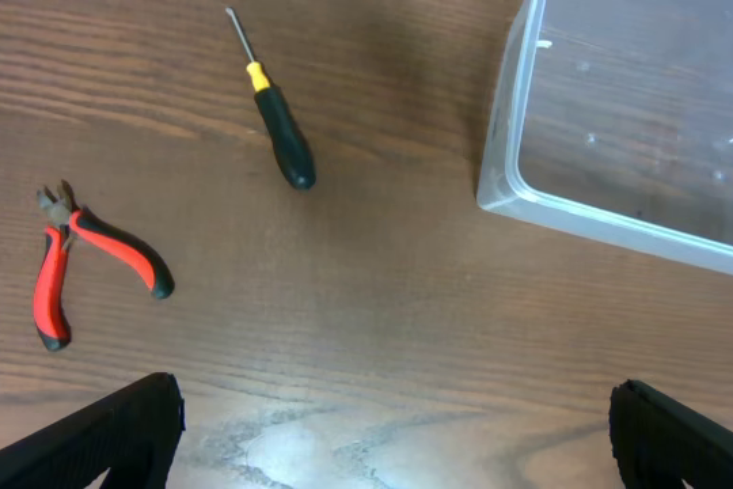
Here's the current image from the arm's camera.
Query: In order to align with the screwdriver, should the arm translate left or right?
Result: left
Query: Approach-axis distance from fingertips to the screwdriver, please. Give it in cm.
Result: 23.8 centimeters
